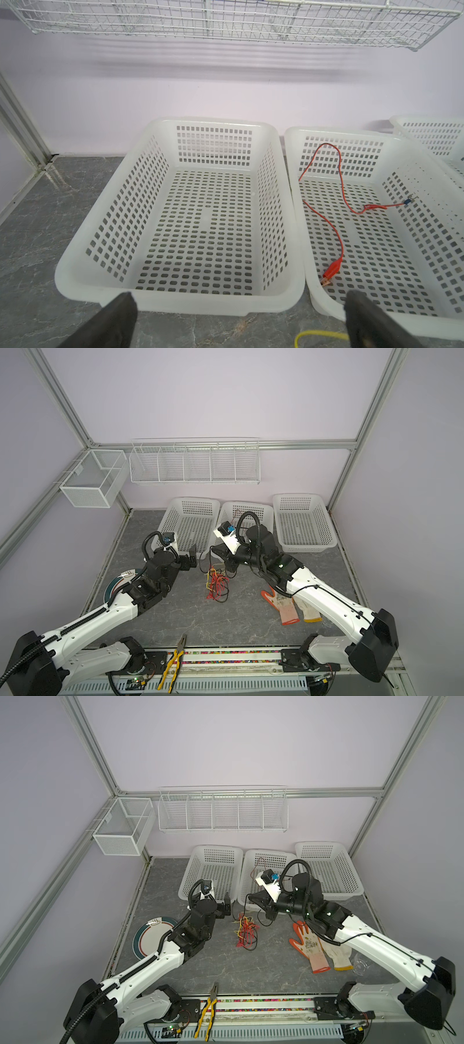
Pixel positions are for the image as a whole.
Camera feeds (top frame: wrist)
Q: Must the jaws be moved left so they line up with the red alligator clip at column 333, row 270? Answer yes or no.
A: No
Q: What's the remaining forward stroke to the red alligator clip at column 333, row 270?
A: 0.172m
